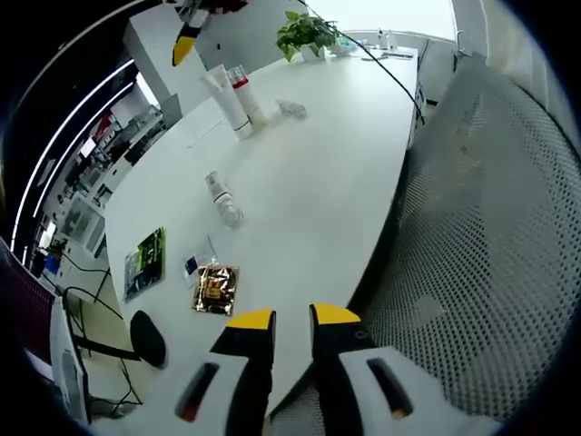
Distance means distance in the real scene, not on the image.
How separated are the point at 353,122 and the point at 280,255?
29.9 cm

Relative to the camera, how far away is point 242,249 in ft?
0.798

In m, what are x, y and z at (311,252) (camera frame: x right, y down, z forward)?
(0.021, 0.039, 0.214)

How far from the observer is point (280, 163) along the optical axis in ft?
1.051

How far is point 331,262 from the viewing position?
20.0 cm

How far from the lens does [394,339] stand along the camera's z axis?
12.9 centimetres

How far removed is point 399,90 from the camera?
0.397 metres

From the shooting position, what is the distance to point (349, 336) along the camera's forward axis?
0.076 m

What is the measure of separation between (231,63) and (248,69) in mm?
392

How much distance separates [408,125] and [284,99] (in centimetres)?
38.6

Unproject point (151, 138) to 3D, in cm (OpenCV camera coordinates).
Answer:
(-241.8, -136.0, 237.7)

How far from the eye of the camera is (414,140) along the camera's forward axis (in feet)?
0.860

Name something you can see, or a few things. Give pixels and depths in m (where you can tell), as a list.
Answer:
- small white bottle [222, 200]: 0.266 m
- green card [145, 262]: 0.285 m
- potted plant [307, 34]
- small sachet [195, 263]: 0.250 m
- mesh chair [490, 227]
- gold packet [216, 289]: 0.218 m

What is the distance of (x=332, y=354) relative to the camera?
6.4 cm

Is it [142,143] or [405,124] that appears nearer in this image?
[405,124]

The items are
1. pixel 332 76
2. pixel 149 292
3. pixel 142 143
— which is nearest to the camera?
pixel 149 292

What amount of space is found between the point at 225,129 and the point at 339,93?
1.151ft

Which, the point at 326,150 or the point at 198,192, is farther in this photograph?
the point at 198,192
